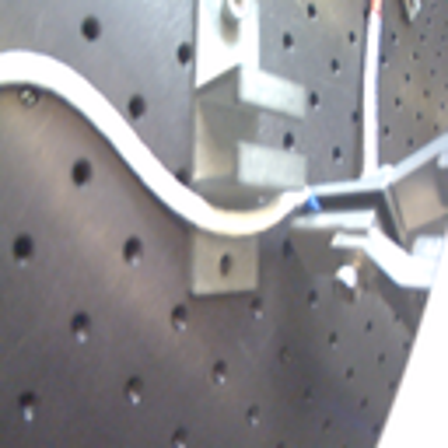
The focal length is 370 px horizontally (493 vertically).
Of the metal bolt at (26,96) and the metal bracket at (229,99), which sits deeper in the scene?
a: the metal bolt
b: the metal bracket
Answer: b
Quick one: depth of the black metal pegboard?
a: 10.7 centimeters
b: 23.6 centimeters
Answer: a
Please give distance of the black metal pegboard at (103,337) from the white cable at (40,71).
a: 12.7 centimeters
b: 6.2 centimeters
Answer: b
